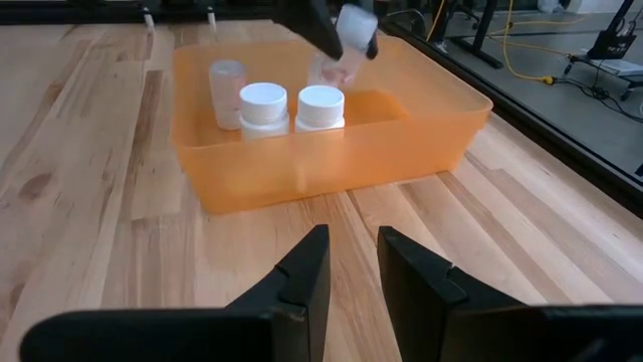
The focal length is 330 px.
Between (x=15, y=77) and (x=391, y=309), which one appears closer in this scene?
(x=391, y=309)

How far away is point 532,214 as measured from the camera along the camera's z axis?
0.269 m

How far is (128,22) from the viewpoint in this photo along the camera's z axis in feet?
1.873

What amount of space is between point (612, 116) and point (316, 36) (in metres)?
2.804

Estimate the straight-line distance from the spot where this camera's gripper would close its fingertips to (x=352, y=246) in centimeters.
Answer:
12.7

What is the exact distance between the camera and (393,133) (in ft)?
0.798

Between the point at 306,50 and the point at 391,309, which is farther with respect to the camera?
the point at 306,50

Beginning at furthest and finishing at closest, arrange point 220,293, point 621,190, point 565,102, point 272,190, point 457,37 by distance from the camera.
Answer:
point 457,37, point 565,102, point 621,190, point 272,190, point 220,293

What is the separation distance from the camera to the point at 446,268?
7.3 centimetres

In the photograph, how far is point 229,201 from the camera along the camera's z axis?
240mm

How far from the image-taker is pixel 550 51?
3.168 metres

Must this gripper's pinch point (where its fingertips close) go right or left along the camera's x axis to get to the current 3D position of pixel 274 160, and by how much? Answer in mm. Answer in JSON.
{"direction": "left", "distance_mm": 46}

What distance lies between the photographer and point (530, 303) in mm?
207

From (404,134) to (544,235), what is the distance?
135mm

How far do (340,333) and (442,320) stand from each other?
140mm

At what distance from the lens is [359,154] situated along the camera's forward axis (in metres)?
0.248

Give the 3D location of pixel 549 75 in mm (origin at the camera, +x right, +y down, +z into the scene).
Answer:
(1854, -892, 2694)

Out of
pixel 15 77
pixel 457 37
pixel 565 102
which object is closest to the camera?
pixel 15 77

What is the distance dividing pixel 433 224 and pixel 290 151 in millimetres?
125

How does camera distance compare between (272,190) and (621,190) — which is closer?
(272,190)

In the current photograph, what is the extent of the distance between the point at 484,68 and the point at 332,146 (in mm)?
2948

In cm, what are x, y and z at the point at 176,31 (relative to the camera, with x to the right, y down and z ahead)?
(-25.6, -25.8, 55.2)

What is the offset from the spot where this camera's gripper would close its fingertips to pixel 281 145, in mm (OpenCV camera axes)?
(-40, -44, 108)

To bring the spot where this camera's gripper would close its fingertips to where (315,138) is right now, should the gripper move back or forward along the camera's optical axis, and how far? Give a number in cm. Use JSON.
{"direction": "forward", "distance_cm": 11.3}

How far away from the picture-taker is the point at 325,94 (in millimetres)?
248

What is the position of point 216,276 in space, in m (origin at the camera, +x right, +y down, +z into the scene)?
(-0.071, 0.060, 0.209)
